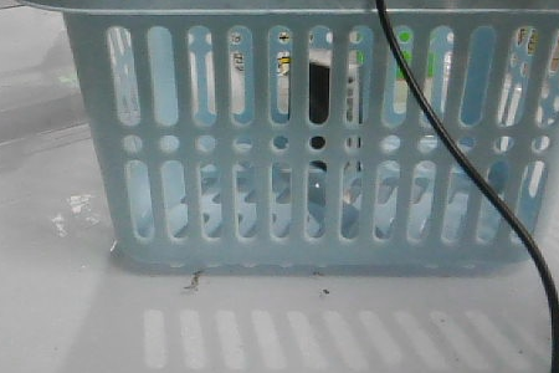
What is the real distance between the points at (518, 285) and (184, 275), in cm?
19.4
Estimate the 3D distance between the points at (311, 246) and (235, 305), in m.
0.053
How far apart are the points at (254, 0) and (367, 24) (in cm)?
5.6
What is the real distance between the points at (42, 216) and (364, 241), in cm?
22.1
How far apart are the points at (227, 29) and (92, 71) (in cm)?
7.3
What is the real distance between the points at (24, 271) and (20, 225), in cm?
5.3
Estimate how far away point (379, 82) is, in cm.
29.6
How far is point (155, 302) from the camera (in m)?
0.339
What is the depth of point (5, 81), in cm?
64.6
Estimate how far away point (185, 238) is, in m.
0.343
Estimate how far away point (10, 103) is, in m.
0.594
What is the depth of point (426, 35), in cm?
28.5
